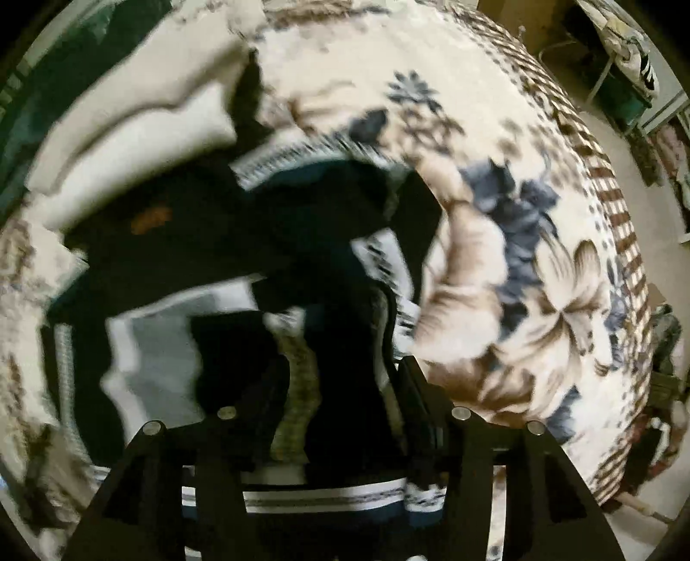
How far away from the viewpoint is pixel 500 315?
0.620 feet

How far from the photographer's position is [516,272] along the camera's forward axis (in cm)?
19.2

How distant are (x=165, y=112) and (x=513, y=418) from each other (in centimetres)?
40.5

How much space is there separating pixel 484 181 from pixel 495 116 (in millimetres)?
96

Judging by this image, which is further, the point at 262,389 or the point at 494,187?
the point at 494,187

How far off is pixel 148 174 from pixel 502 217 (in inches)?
12.94

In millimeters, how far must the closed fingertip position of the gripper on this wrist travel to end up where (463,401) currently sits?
122

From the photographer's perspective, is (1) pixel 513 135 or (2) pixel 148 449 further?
(1) pixel 513 135

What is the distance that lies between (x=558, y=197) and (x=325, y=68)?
29.8cm

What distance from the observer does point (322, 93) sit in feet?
0.74

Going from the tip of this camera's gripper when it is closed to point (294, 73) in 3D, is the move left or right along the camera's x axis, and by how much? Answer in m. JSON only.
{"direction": "left", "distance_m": 0.057}

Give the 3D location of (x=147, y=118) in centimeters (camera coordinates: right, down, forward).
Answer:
(-17.4, -15.8, 14.9)

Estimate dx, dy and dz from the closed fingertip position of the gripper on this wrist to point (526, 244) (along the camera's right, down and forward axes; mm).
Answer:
(165, -81, 63)

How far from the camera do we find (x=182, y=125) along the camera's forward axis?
16.3cm

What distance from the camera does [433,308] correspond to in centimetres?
19.4

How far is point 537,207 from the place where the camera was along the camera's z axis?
0.19m

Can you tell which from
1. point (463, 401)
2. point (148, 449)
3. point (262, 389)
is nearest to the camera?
point (148, 449)

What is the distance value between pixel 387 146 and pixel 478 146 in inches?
3.58

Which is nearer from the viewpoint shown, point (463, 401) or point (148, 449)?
point (148, 449)

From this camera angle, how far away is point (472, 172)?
201 millimetres

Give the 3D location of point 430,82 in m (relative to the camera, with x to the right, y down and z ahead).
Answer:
(0.100, -0.238, 0.215)

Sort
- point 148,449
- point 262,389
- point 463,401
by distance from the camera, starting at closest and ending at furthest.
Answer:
point 148,449 < point 262,389 < point 463,401

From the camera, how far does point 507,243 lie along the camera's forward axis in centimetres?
19.4

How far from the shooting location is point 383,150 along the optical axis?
0.21m

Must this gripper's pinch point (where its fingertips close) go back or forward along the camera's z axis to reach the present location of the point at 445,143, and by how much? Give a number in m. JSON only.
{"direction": "forward", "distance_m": 0.076}

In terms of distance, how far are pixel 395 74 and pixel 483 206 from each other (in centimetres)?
18.6

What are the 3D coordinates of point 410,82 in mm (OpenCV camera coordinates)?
(77, -234, 217)
